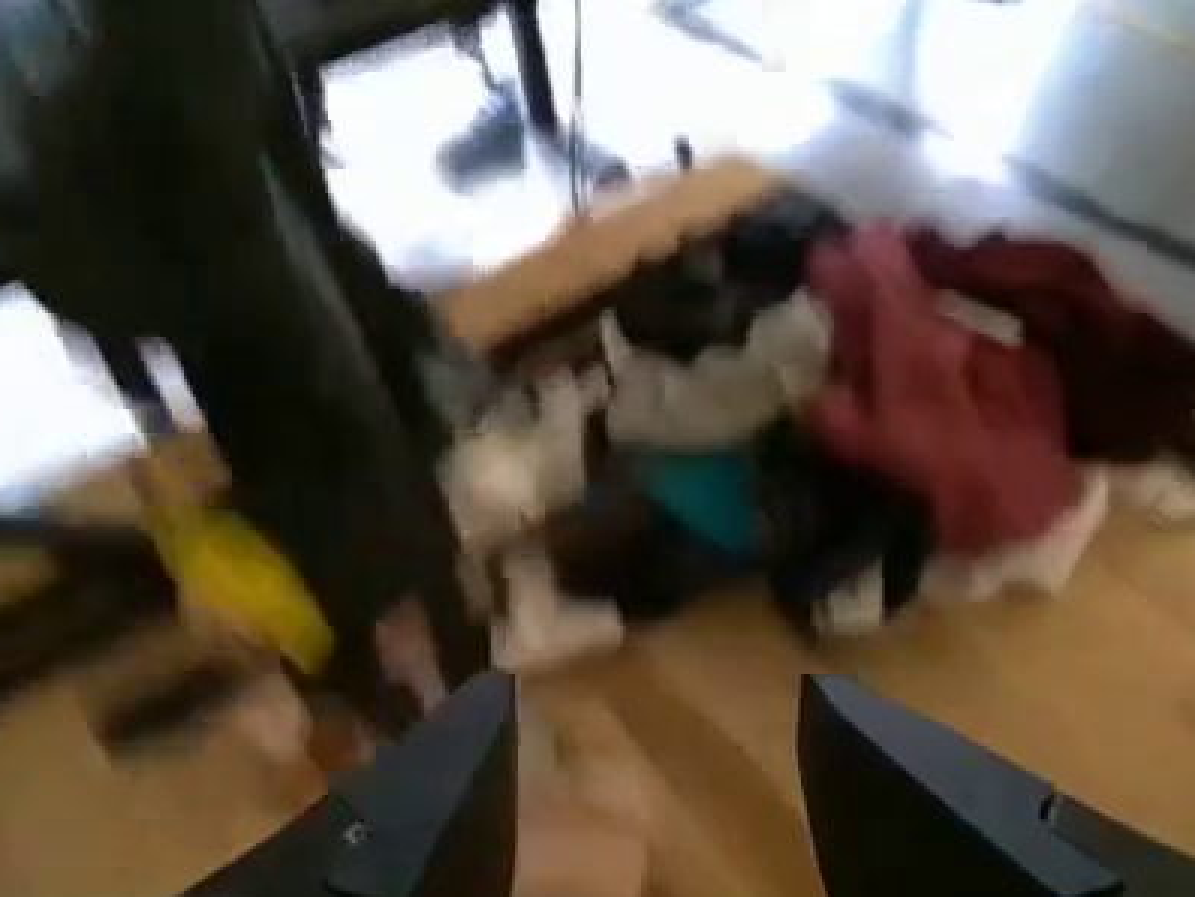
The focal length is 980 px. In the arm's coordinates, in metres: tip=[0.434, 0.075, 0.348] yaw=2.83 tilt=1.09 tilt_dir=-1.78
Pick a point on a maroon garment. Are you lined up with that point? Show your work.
Maroon garment: pixel (934, 410)
Where the gripper would land, going straight down: below the image
Error right in the image ≈ 0.115 m
Error up in the image ≈ 0.309 m
Image right, in the arm's axes = (cos(yaw), sin(yaw)) = (cos(2.83), sin(2.83)) = (-0.952, 0.307)
Image up, in the arm's axes = (-sin(yaw), cos(yaw)) = (-0.307, -0.952)
Move = error right × image right + error up × image up = 0.115 × (-0.952, 0.307) + 0.309 × (-0.307, -0.952) = (-0.204, -0.259) m
Target = tip + move = (0.434, 0.075) + (-0.204, -0.259) = (0.230, -0.184) m
Length of the move = √((-0.204)² + (-0.259)²) = 0.330 m
Lined up (within 0.02 m)? 0.330 ≥ 0.02, so no
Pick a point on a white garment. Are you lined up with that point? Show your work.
White garment: pixel (684, 407)
Where the gripper would land, going straight down: below the image
Error right in the image ≈ -0.008 m
Error up in the image ≈ 0.359 m
Image right, in the arm's axes = (cos(yaw), sin(yaw)) = (cos(2.83), sin(2.83)) = (-0.952, 0.307)
Image up, in the arm's axes = (-sin(yaw), cos(yaw)) = (-0.307, -0.952)
Move = error right × image right + error up × image up = -0.008 × (-0.952, 0.307) + 0.359 × (-0.307, -0.952) = (-0.103, -0.344) m
Target = tip + move = (0.434, 0.075) + (-0.103, -0.344) = (0.331, -0.269) m
Length of the move = √((-0.103)² + (-0.344)²) = 0.359 m
Lined up (within 0.02 m)? 0.359 ≥ 0.02, so no
